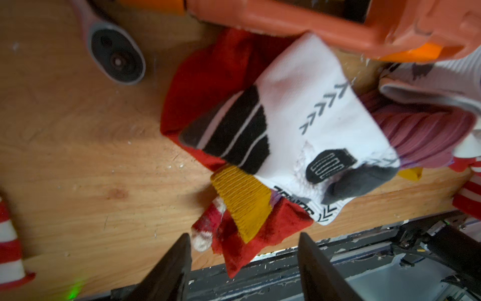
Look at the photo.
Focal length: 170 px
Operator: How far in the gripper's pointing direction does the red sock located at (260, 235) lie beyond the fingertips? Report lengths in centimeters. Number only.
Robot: 4.7
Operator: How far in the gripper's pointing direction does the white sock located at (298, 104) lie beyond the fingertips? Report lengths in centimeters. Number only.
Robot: 4.7
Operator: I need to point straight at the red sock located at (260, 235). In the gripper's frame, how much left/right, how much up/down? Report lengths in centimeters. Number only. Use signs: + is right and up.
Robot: [+1.7, -5.8]
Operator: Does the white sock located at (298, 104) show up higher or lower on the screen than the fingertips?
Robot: higher
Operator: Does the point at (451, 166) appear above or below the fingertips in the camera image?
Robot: above
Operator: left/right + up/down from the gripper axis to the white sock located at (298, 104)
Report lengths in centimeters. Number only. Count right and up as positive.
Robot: [+3.6, +6.1]
